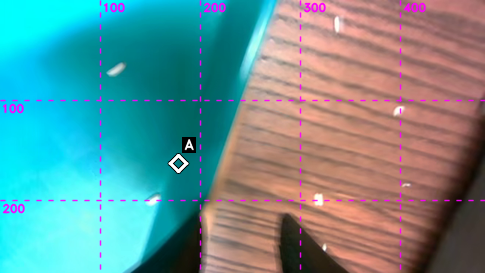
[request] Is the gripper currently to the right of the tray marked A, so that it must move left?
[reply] Yes.
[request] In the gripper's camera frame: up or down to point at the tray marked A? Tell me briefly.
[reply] Should be up.
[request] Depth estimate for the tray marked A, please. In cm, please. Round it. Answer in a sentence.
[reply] The depth is 11cm.
